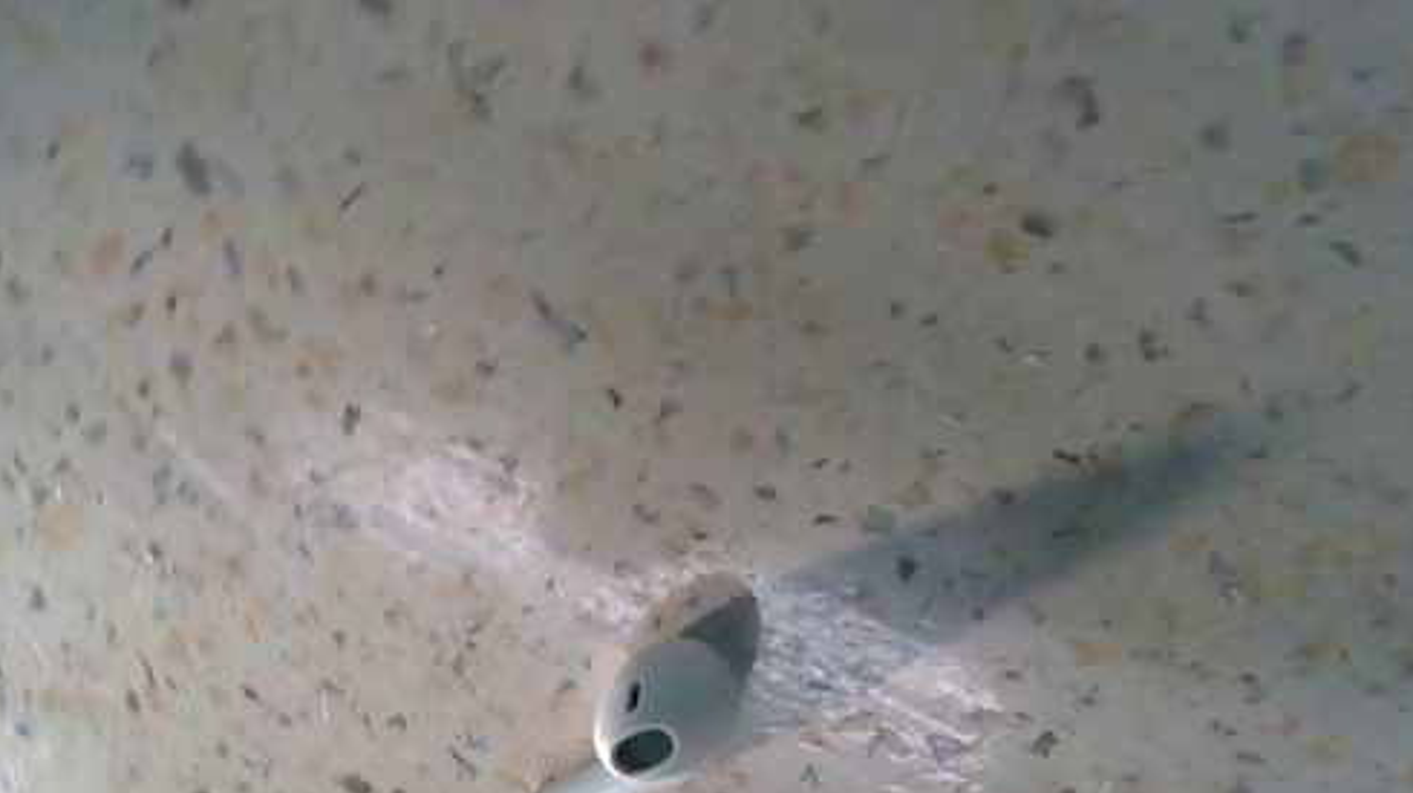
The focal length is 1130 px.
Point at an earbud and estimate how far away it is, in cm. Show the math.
Location: (670, 710)
Edge pixels: (598, 709), (676, 787)
Apparent span = sqrt((676 - 598)**2 + (787 - 709)**2) = 110 px
Real span ~ 1.1 cm
Distance from the camera = focal length * real span / apparent span = 1130 * 1.1 / 110 = 11.3 cm
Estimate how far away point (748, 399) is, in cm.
11.0
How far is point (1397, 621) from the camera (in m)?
0.104
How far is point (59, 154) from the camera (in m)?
0.116
